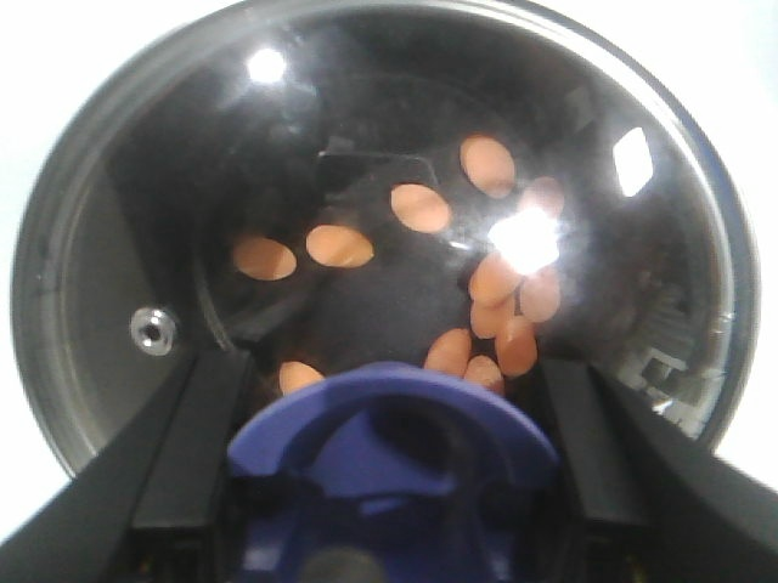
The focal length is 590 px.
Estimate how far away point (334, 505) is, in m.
0.10
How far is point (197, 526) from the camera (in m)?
0.07
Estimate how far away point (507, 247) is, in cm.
21.5
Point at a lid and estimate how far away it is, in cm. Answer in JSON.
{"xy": [322, 187], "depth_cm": 22.2}
